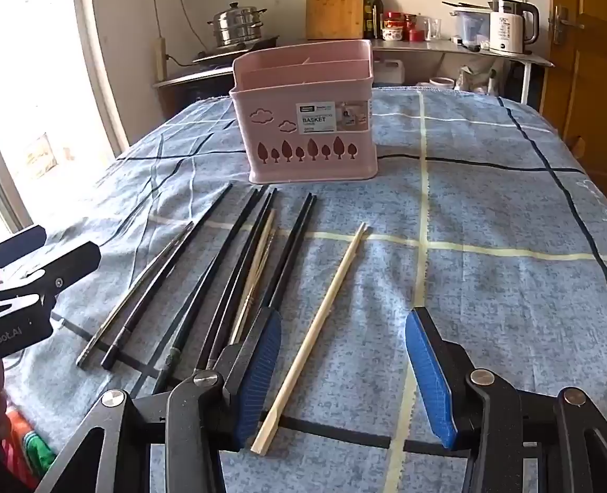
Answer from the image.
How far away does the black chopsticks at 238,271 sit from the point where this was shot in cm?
25.9 centimeters
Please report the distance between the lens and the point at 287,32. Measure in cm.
151.2 centimeters
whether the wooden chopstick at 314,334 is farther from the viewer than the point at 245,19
nope
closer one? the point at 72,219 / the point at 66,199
the point at 72,219
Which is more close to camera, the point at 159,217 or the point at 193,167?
the point at 159,217
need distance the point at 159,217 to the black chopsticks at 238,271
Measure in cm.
14.9 centimeters
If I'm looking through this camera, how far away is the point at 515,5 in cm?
75.3 centimeters
